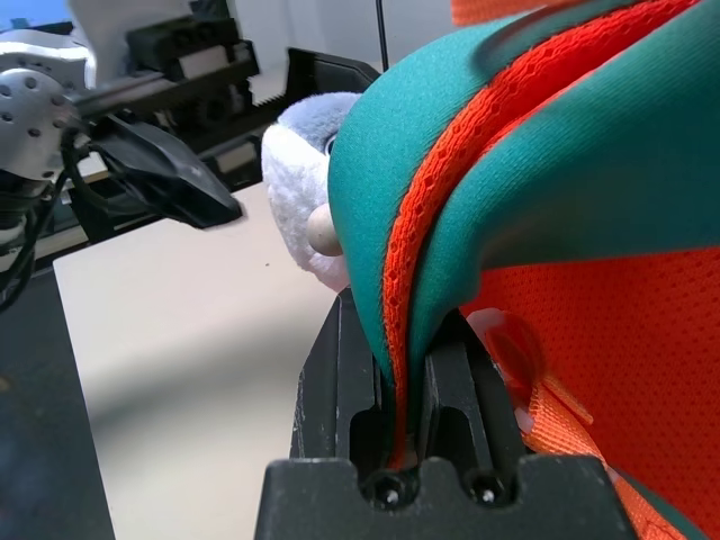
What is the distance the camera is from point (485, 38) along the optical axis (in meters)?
0.080

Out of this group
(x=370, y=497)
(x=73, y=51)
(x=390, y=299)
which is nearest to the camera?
(x=370, y=497)

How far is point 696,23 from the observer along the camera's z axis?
0.063 metres

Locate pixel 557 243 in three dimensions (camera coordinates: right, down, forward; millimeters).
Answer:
(45, -6, 97)

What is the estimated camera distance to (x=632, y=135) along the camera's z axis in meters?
0.071

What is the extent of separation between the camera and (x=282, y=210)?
14.1cm

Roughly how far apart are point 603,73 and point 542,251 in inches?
1.61

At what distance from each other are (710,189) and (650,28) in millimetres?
34

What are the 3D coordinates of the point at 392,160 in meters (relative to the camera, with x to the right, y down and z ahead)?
(0.007, -0.021, 0.084)

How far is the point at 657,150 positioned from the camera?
73mm

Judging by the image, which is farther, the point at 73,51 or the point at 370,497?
the point at 73,51

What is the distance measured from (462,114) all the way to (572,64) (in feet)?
0.062

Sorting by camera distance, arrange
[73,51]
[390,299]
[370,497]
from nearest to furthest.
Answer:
[370,497]
[390,299]
[73,51]

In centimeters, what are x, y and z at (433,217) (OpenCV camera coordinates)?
(1.5, -1.0, 8.2)

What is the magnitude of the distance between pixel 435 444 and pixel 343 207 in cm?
5.1

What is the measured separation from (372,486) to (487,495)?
18 millimetres

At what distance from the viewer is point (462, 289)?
0.086m

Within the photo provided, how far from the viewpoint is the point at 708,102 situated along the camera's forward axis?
0.217ft

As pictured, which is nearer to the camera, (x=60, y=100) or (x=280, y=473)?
(x=280, y=473)

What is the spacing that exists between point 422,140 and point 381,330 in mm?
37

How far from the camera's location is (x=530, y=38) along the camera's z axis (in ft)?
0.245

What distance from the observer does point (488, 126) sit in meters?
0.076

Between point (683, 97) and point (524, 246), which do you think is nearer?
point (683, 97)
